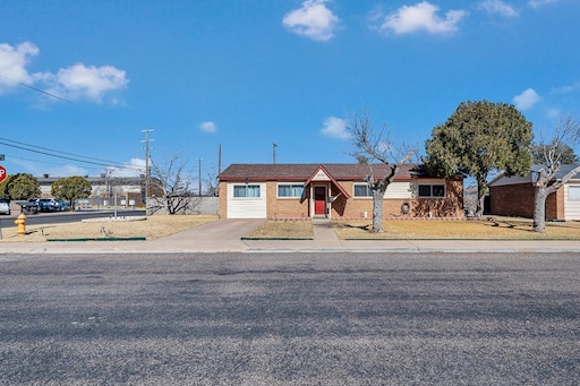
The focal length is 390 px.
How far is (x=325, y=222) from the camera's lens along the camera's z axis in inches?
908

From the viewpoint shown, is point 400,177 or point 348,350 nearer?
point 348,350

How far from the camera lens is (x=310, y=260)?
33.2 ft

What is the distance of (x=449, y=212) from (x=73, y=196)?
5663cm

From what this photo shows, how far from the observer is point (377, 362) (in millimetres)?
3716

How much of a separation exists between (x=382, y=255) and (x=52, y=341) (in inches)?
335

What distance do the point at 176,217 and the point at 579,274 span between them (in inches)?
1003

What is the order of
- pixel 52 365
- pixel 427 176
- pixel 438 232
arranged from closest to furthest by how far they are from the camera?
pixel 52 365 → pixel 438 232 → pixel 427 176

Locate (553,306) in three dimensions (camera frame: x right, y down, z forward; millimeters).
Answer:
(3812, 1641, 5523)

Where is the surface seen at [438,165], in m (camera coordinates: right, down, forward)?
(9.76, -1.77, 25.40)

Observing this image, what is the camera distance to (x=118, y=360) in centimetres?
390

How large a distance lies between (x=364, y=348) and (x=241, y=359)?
50.0 inches

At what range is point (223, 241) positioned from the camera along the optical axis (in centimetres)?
1404

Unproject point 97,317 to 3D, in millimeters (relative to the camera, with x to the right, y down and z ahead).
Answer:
(-2541, 1658, 5353)

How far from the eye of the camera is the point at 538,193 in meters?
16.1

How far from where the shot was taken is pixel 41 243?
44.7 ft

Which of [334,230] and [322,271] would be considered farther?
[334,230]

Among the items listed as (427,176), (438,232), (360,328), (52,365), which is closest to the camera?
(52,365)

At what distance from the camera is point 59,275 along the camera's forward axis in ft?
27.6

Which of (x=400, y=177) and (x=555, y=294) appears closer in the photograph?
(x=555, y=294)

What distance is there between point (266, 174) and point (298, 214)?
3.55 m

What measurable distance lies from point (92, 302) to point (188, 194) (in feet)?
100

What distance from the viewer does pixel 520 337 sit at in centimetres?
428
